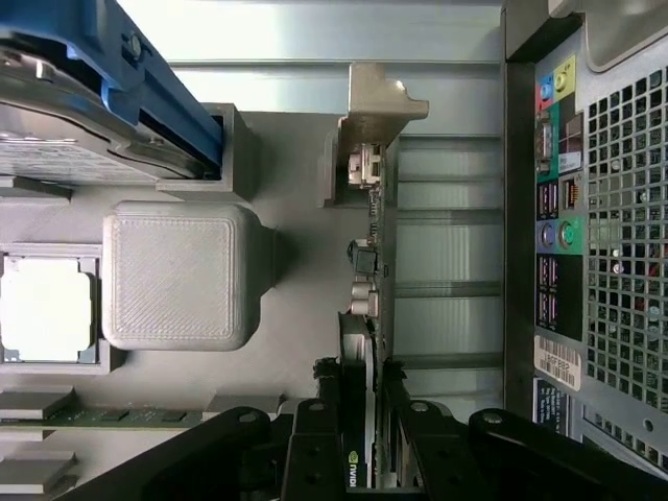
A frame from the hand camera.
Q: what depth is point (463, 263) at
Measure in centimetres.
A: From the lens, point (463, 263) is about 22.3 centimetres away.
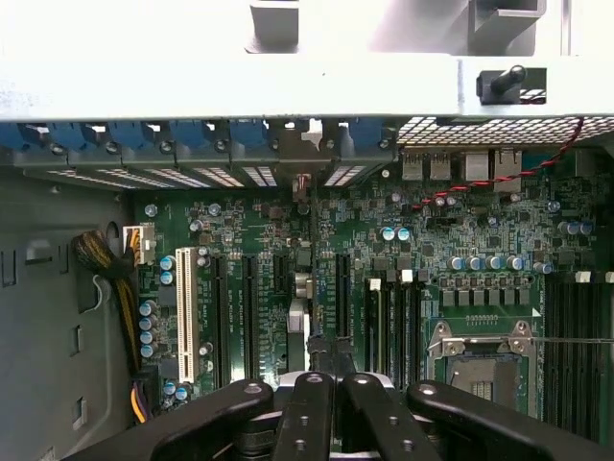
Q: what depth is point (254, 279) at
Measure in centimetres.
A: From the lens, point (254, 279) is about 24.8 centimetres away.
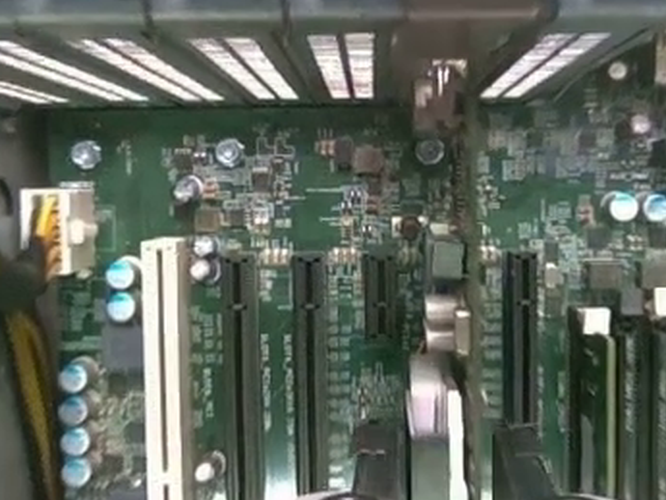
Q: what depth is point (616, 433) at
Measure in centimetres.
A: From the lens, point (616, 433) is about 22.0 centimetres away.
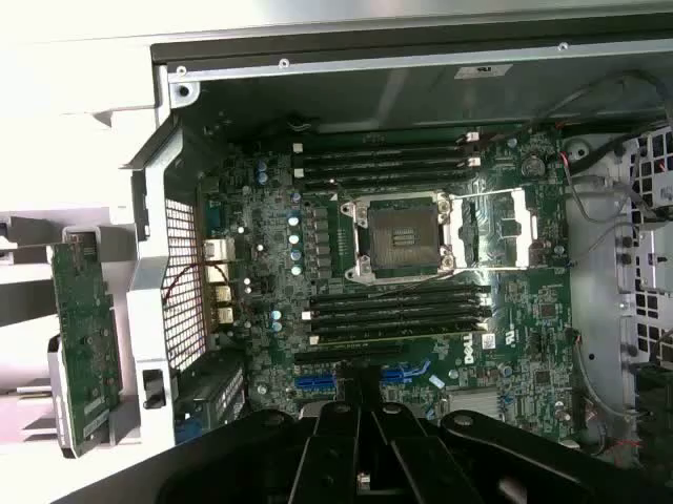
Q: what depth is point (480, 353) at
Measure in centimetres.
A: From the lens, point (480, 353) is about 35.5 centimetres away.
